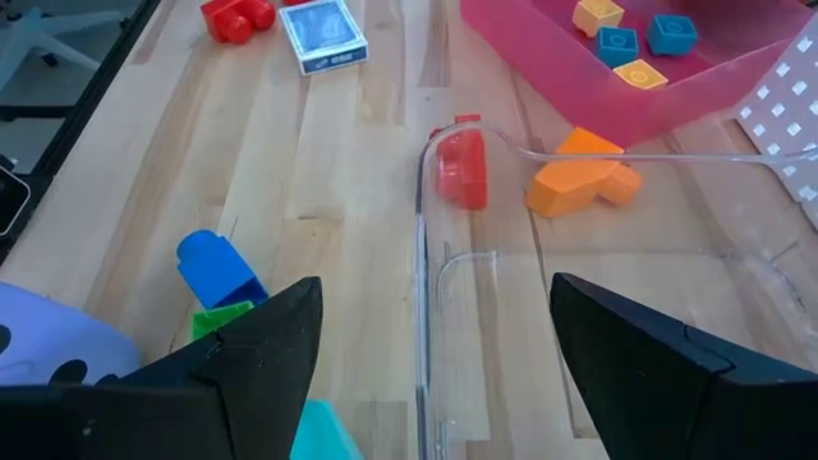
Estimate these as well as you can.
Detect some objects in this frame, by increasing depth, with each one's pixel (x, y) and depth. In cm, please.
- purple plastic object: [42, 340], 17.5 cm
- blue toy block: [214, 270], 24.0 cm
- orange toy block: [565, 187], 27.3 cm
- clear plastic bin: [716, 244], 28.1 cm
- red toy block: [462, 179], 28.9 cm
- white polka dot object: [780, 116], 30.2 cm
- pink plastic bin: [740, 40], 36.0 cm
- blue toy block: [616, 47], 36.4 cm
- blue toy block: [667, 35], 37.4 cm
- blue card deck: [322, 35], 39.4 cm

